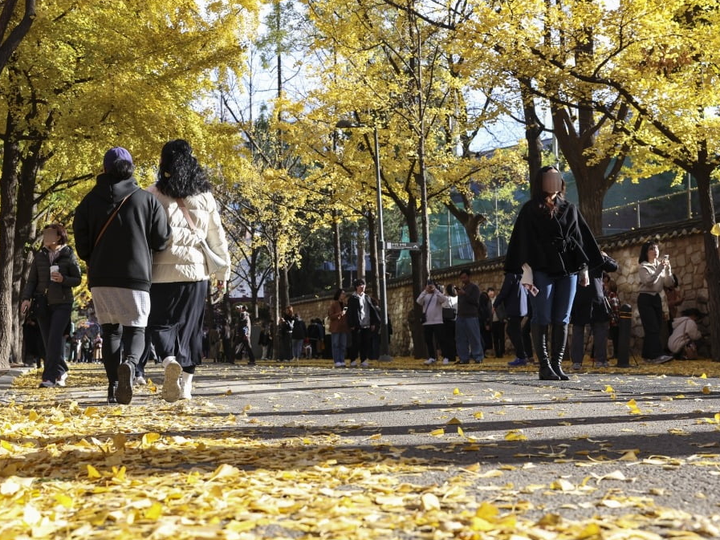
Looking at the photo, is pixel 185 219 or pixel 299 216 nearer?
pixel 185 219

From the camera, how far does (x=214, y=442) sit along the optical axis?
541cm

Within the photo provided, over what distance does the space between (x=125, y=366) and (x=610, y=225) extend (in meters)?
20.9

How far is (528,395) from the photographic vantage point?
819cm

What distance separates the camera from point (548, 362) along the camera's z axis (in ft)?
32.5

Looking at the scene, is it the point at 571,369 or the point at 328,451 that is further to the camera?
the point at 571,369

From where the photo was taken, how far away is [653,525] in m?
2.98

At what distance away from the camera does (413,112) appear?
962 inches

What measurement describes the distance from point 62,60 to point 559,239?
1109 cm

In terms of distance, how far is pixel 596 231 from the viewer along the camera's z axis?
2008 cm

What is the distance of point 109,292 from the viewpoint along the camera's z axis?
7531 millimetres

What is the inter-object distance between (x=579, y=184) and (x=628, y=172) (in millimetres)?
1981

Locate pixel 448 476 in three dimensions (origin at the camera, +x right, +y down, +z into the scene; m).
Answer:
(0.35, 0.83, 4.02)

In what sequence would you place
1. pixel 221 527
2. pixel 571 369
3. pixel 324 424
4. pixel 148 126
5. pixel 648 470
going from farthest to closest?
pixel 148 126, pixel 571 369, pixel 324 424, pixel 648 470, pixel 221 527

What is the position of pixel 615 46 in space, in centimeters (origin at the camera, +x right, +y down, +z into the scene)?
(383, -336, 1514)

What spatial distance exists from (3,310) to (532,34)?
33.9 feet

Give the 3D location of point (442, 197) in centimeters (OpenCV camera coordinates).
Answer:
(228, -200, 2763)

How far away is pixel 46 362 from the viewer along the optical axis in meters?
10.9

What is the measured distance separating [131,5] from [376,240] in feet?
40.4

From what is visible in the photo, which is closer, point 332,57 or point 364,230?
point 332,57

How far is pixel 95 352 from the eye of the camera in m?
53.2

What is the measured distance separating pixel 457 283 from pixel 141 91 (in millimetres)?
15448

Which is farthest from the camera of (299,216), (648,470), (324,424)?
(299,216)
